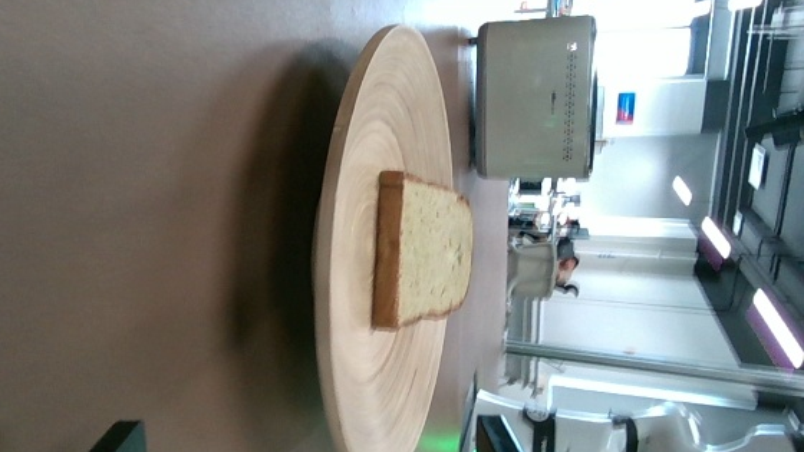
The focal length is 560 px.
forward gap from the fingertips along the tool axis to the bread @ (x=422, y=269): 267 mm
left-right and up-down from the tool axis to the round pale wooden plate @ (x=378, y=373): right 31 mm; down 71 mm
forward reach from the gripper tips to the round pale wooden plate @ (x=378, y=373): 233 mm
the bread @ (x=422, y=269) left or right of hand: right
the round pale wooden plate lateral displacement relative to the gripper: right 31 mm
